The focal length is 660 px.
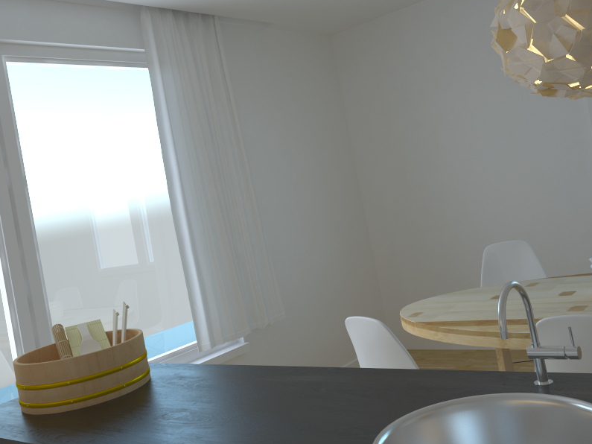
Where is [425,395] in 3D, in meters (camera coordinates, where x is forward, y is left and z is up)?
(1.39, -0.26, -0.35)

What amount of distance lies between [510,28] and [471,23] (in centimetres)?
222

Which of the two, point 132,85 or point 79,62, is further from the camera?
point 132,85

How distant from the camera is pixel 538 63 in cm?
267

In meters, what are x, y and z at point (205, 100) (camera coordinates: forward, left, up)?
(4.20, 0.59, 0.78)

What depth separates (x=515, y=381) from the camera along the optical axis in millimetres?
1380

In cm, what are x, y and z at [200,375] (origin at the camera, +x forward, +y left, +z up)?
(191, 27, -44)

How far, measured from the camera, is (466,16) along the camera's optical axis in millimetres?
4824

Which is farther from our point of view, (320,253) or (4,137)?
(320,253)

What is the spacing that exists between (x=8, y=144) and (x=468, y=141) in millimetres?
3239

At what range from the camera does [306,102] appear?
5.16 metres

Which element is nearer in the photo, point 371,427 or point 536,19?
point 371,427

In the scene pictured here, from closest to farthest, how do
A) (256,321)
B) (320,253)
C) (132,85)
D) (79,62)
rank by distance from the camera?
1. (79,62)
2. (132,85)
3. (256,321)
4. (320,253)

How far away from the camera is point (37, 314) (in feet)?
10.8

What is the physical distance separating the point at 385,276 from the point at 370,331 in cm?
306

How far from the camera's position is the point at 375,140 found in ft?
17.9

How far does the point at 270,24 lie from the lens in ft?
16.0

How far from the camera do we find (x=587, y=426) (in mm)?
1178

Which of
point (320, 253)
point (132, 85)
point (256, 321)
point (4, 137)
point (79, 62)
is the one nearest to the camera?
point (4, 137)

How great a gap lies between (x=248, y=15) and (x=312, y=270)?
6.26 feet

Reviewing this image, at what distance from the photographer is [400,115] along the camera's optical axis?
17.3 ft

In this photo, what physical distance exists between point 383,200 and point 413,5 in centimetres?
157

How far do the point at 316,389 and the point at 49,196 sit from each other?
2.37 m
